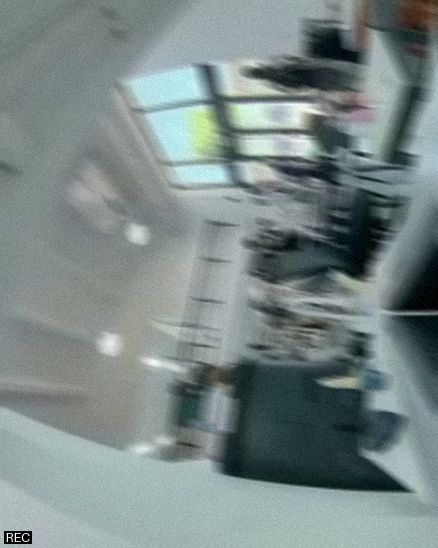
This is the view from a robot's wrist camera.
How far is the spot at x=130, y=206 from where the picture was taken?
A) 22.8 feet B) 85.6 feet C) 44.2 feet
A
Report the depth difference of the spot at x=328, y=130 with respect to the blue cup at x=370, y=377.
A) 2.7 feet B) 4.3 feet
B
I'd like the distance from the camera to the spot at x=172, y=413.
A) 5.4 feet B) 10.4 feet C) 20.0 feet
C
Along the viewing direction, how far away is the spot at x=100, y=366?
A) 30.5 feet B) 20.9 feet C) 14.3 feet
B
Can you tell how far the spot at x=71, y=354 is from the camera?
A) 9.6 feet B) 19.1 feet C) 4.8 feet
B
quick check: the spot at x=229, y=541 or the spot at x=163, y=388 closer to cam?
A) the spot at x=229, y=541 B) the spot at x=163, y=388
A
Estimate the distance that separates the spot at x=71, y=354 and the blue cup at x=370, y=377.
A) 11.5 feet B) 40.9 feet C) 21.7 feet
C
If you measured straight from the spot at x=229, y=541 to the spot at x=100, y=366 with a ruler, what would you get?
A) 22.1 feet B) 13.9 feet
A
